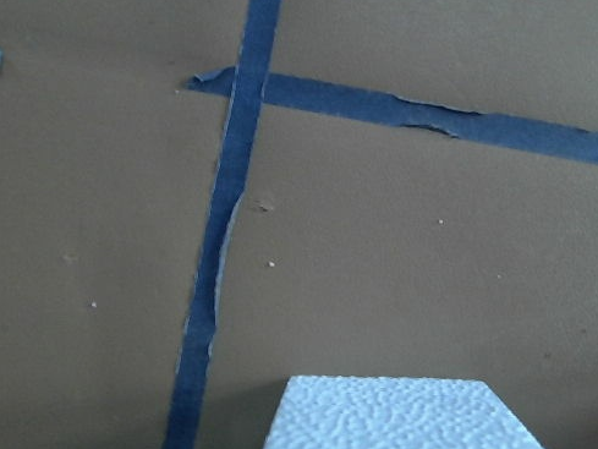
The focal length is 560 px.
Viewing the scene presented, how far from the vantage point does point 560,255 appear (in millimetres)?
168

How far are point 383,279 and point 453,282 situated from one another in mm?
21

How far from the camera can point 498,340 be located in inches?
6.68

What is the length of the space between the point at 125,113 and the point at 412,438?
5.02 inches

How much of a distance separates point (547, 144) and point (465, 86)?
0.031 metres

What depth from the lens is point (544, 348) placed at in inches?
6.64

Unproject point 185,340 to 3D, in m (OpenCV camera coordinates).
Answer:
(-0.035, 0.036, 0.178)

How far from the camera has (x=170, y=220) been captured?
178mm

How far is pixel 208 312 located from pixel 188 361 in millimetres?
16

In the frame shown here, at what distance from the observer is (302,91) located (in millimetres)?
175

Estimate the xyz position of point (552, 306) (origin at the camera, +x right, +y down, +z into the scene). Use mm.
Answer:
(78, 25, 169)

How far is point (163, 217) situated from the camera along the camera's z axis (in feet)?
0.586

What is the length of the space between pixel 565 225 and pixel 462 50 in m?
0.062

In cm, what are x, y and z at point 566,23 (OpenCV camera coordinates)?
(8.2, -6.1, 16.9)

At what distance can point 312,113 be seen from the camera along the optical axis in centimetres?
17.5

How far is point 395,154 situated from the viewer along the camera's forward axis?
0.173 metres

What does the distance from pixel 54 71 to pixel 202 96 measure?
4.7 centimetres

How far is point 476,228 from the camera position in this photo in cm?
17.1
